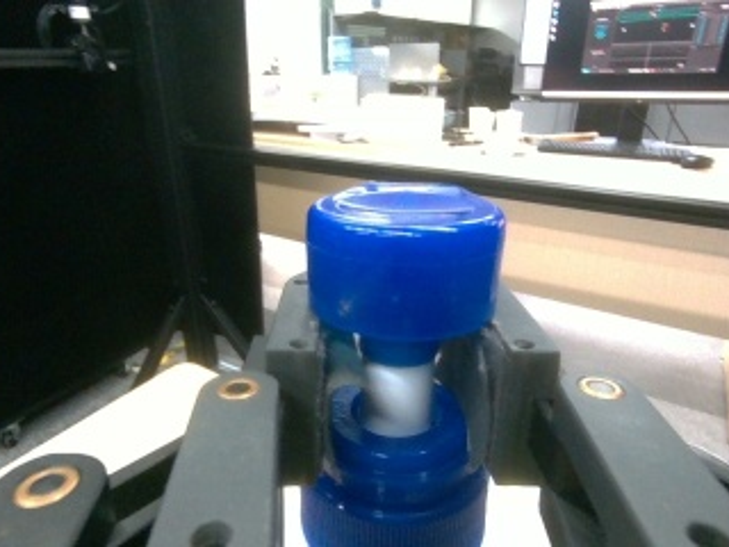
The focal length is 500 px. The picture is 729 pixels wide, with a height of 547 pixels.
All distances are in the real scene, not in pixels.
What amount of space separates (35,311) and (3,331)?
0.086 m

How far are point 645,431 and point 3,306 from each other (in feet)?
4.808

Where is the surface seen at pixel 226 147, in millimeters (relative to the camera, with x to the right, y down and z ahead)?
(-378, -346, 1340)

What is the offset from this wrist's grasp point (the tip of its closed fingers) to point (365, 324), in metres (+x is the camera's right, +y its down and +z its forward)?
(-0.004, 0.002, -0.031)

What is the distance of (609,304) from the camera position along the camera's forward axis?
1.496 meters

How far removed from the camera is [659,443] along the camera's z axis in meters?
0.064

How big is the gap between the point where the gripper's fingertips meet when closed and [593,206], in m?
0.965

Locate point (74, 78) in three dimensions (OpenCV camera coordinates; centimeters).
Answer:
(-72.5, -48.7, 119.8)

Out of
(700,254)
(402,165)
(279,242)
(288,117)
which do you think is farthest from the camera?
(279,242)

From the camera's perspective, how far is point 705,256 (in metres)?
1.323

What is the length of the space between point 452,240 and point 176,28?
1.454 m

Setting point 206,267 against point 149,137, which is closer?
point 149,137

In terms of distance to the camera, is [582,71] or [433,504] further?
[582,71]

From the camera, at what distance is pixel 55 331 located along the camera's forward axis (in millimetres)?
1317

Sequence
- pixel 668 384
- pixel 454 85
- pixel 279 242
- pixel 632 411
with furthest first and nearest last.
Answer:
pixel 454 85 → pixel 279 242 → pixel 668 384 → pixel 632 411

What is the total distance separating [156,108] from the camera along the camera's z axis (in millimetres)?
1328

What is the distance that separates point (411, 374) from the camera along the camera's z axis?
87 mm

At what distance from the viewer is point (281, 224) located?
205.6 cm

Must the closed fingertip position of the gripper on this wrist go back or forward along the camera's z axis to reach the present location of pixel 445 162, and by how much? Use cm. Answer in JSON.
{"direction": "forward", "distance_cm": 110.6}

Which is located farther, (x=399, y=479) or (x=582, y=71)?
(x=582, y=71)

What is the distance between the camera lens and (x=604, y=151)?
1.549 m

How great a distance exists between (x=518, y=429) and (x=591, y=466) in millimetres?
20

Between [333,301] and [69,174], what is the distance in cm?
141.4

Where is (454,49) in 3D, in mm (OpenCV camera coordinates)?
(810, -2031, 4504)

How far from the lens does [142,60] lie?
4.223 ft

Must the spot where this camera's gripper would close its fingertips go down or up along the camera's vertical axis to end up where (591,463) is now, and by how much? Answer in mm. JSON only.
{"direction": "down", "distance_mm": 18}

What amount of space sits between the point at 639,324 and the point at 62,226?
2143 mm
